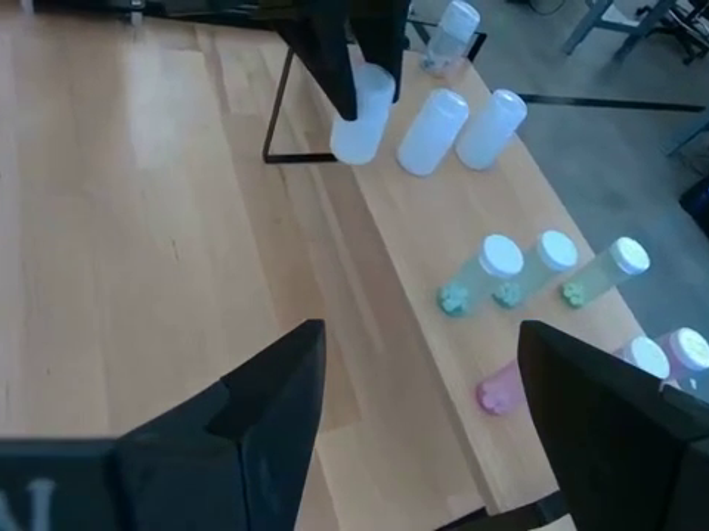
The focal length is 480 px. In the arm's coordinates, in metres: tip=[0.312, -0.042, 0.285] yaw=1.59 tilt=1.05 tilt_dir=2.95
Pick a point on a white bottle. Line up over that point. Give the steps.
White bottle: pixel (440, 118)
Going straight down, the gripper lands at: (245, 529)
Gap right in the image ≈ 0.073 m
Gap up in the image ≈ 0.237 m
Image right, in the arm's axes = (cos(yaw), sin(yaw)) = (cos(1.59), sin(1.59)) = (-0.019, 1.000)
Image up, in the arm's axes = (-sin(yaw), cos(yaw)) = (-1.000, -0.019)
Move = gap right × image right + gap up × image up = 0.073 × (-0.019, 1.000) + 0.237 × (-1.000, -0.019) = (-0.238, 0.068) m
New position = tip + move = (0.312, -0.042) + (-0.238, 0.068) = (0.074, 0.026) m
Distance to move = √((-0.238)² + 0.068²) = 0.248 m
Lined up before the move (within 0.02 m)? 0.248 ≥ 0.02, so no
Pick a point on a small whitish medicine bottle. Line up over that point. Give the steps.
Small whitish medicine bottle: pixel (497, 263)
Going straight down, the gripper lands at: (245, 529)
Gap right in the image ≈ 0.094 m
Gap up in the image ≈ 0.111 m
Image right, in the arm's axes = (cos(yaw), sin(yaw)) = (cos(1.59), sin(1.59)) = (-0.019, 1.000)
Image up, in the arm's axes = (-sin(yaw), cos(yaw)) = (-1.000, -0.019)
Move = gap right × image right + gap up × image up = 0.094 × (-0.019, 1.000) + 0.111 × (-1.000, -0.019) = (-0.113, 0.092) m
New position = tip + move = (0.312, -0.042) + (-0.113, 0.092) = (0.199, 0.050) m
Distance to move = √((-0.113)² + 0.092²) = 0.146 m
Lined up before the move (within 0.02 m)? 0.146 ≥ 0.02, so no
